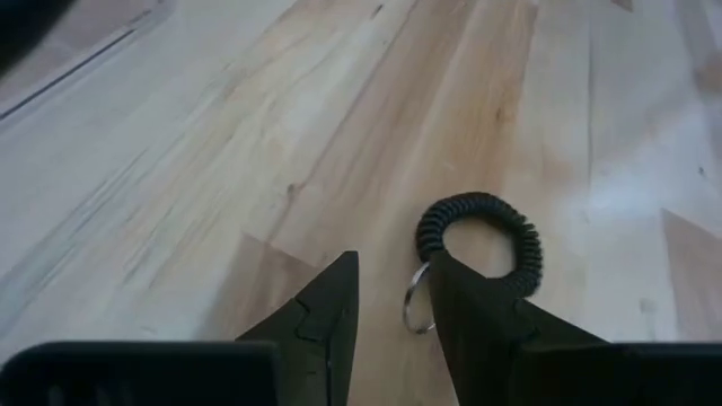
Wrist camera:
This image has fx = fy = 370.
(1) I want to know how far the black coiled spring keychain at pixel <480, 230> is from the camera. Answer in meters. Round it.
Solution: Its depth is about 0.15 m.
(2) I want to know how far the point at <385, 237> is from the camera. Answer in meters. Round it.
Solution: Its depth is about 0.13 m.
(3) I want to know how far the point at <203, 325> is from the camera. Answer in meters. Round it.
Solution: Its depth is about 0.10 m.
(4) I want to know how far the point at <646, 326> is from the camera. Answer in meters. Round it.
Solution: Its depth is about 0.15 m.
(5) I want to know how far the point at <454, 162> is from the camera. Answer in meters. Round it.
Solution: Its depth is about 0.16 m.
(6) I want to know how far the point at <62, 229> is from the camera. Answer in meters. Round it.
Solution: Its depth is about 0.10 m.
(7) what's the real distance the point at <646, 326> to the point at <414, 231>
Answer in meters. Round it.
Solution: About 0.10 m, straight-line.
